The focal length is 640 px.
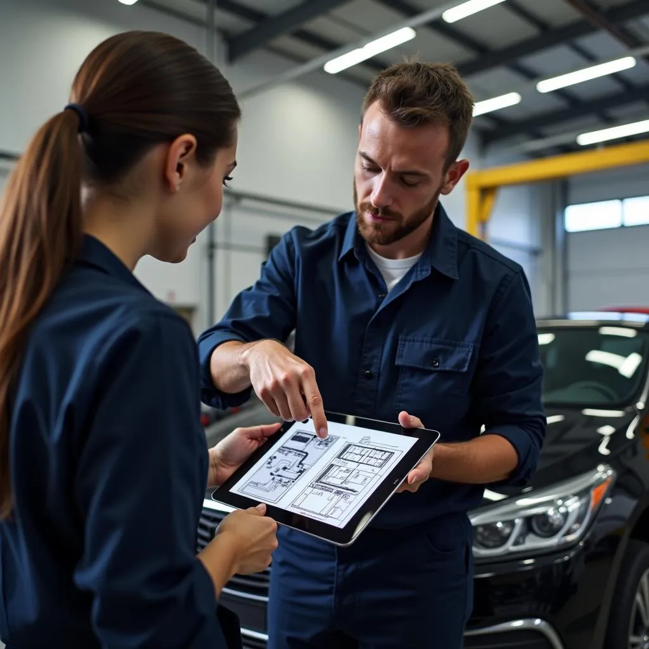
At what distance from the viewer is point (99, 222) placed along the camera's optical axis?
800mm

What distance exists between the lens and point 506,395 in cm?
139

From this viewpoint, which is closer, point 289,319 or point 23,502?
point 23,502

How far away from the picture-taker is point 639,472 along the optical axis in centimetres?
217

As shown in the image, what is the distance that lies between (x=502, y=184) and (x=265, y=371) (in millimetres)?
8010

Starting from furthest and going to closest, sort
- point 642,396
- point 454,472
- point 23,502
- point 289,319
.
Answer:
point 642,396, point 289,319, point 454,472, point 23,502

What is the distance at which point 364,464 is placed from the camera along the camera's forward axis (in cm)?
116

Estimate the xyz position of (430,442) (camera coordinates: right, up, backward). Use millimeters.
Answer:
(188, -208, -1134)

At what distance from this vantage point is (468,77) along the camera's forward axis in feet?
31.4

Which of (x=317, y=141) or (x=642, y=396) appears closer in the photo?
(x=642, y=396)

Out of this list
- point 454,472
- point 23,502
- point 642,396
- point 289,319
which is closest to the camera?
point 23,502

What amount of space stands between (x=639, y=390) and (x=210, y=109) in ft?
7.74

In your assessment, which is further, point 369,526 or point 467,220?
point 467,220

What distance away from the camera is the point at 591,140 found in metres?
10.7

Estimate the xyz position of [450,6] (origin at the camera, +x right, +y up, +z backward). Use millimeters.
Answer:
(1178, 2977, -6000)

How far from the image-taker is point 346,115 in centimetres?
1005

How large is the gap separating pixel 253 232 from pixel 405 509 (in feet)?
25.1

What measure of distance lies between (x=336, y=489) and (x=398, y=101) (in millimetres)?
838

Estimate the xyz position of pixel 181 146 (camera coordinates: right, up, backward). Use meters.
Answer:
(-0.18, 0.22, -0.79)

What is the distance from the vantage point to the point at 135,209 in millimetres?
805

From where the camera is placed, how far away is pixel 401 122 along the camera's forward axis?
140cm

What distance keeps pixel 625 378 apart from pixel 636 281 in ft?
38.8

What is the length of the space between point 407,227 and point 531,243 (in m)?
13.9
